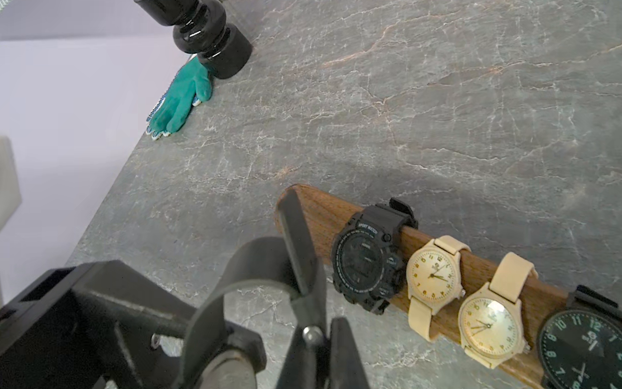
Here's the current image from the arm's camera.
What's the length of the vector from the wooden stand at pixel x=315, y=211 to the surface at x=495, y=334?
I'd say 0.146 m.

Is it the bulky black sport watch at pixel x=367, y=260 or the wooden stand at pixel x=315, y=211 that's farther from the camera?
The wooden stand is more distant.

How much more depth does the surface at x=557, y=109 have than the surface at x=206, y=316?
Around 0.187 m deeper.

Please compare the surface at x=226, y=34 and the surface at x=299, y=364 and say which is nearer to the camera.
That would be the surface at x=299, y=364.

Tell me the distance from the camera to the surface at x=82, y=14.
Depth: 0.608 m.

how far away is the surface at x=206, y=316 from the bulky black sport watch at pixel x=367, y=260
It's about 0.145 m.

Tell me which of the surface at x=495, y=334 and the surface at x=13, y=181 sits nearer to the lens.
The closer one is the surface at x=13, y=181.

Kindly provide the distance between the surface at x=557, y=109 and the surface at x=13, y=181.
0.369 m

